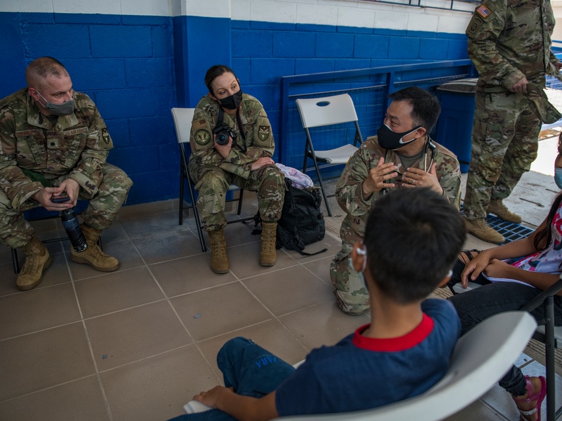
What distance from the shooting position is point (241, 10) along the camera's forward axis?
11.7 feet

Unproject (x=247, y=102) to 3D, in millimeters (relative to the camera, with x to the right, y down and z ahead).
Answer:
(-229, -731, 3094)

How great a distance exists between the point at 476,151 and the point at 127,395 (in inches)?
110

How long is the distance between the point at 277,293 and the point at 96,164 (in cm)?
137

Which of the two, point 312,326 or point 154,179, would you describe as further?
point 154,179

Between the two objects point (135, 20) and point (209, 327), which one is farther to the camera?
point (135, 20)

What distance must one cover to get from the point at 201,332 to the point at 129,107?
1.87 meters

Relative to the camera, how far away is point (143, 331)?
2.25 metres

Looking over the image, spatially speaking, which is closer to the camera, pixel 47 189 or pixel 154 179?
pixel 47 189

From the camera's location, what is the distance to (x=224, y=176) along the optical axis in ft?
9.73

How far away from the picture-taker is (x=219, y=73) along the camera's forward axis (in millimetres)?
2827

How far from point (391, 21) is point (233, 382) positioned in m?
4.14

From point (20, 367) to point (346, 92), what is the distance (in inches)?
140

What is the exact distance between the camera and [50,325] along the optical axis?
7.47ft

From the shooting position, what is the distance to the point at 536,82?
10.7ft

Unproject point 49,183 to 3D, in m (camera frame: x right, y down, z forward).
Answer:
(-1.43, -0.16, 2.81)

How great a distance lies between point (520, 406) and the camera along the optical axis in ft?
5.51

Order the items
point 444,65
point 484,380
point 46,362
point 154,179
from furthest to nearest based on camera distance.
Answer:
point 444,65 → point 154,179 → point 46,362 → point 484,380

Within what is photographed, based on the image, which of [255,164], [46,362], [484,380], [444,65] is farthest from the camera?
[444,65]

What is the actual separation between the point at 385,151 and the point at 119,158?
6.82 feet

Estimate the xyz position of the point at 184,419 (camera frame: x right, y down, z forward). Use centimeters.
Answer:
(-24, 52, 113)

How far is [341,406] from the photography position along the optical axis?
2.90ft

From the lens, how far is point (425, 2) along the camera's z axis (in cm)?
479
